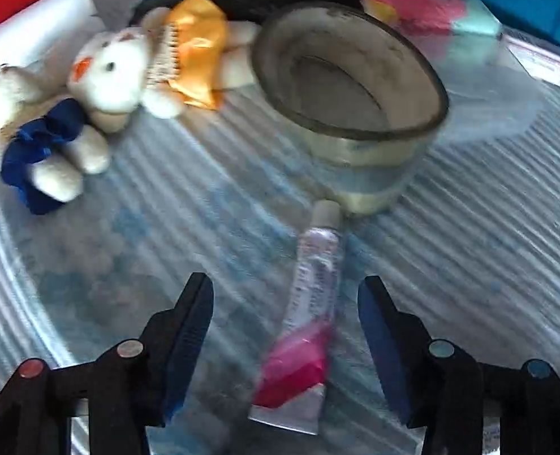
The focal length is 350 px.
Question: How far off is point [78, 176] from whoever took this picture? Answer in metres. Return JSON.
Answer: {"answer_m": 0.16}

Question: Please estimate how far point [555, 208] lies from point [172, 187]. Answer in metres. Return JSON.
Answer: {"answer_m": 0.22}

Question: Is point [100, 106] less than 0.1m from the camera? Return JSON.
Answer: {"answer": false}

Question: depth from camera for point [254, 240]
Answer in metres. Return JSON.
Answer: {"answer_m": 0.15}

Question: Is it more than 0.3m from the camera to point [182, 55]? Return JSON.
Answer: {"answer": false}

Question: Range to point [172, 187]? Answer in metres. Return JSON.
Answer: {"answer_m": 0.16}

